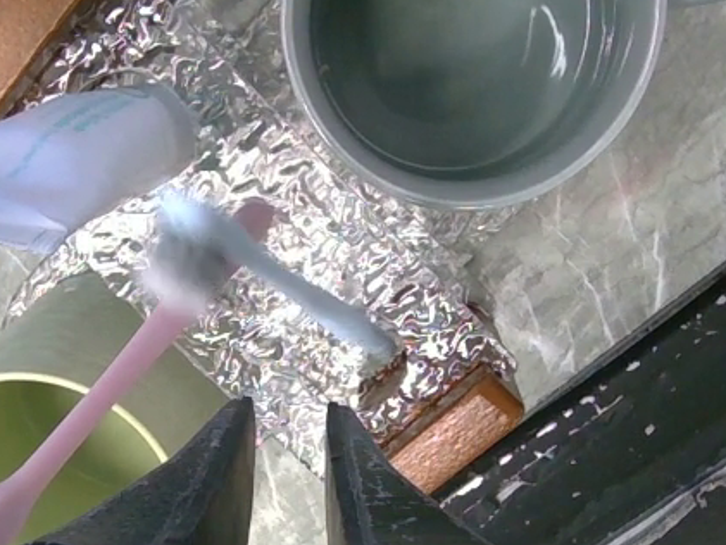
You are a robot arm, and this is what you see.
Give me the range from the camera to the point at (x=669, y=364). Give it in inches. about 11.8 inches
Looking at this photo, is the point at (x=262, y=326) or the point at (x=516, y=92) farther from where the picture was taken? the point at (x=516, y=92)
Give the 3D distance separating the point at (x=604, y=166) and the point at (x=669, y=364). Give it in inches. about 3.3 inches
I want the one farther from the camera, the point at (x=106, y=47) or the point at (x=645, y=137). the point at (x=645, y=137)
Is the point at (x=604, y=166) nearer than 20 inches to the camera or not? yes
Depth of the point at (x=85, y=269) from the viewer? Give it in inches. about 11.6 inches
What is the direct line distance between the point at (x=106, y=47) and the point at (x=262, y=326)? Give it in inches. about 3.7 inches
